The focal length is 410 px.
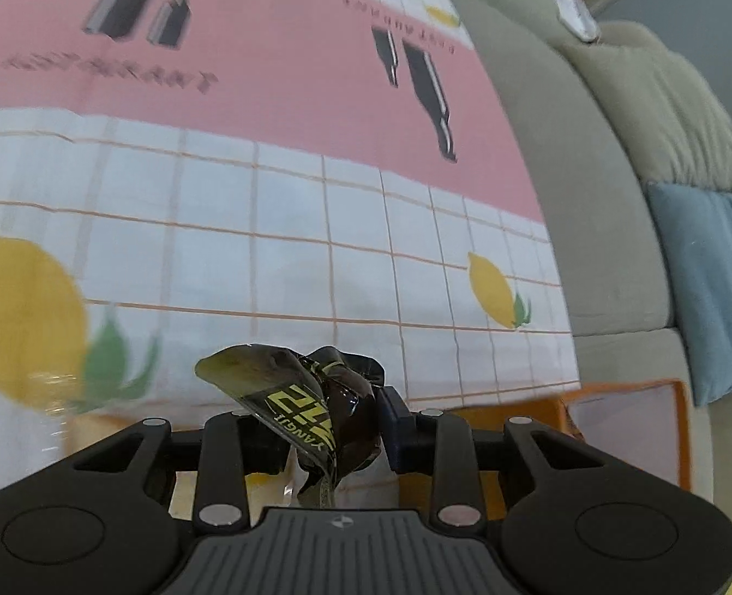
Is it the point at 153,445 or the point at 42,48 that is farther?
the point at 42,48

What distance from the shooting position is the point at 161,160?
0.21 meters

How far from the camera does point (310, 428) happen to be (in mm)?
108

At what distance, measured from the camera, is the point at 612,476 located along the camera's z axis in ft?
0.21

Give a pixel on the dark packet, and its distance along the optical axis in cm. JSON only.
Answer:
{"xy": [317, 410], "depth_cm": 11.4}

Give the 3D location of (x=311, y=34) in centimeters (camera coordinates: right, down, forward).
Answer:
(-4.7, -24.1, 31.4)

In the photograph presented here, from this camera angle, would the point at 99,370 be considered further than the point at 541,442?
Yes

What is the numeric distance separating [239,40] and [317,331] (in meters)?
0.24

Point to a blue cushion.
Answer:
[715, 284]

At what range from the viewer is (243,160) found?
236 millimetres

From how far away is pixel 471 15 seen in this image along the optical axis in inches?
22.13

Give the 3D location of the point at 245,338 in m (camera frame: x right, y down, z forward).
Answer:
(-0.062, 0.021, 0.203)

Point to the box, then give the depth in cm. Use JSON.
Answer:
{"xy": [622, 410], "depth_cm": 29.3}

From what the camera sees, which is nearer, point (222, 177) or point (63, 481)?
point (63, 481)

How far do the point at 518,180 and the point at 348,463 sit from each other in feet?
1.24

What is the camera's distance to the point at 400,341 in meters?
0.26

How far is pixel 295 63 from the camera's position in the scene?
0.952ft

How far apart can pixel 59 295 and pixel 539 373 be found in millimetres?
347

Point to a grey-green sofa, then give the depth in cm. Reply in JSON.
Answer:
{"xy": [584, 164], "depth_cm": 54.1}

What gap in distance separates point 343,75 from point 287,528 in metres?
0.34

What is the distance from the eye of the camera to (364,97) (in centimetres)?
31.7
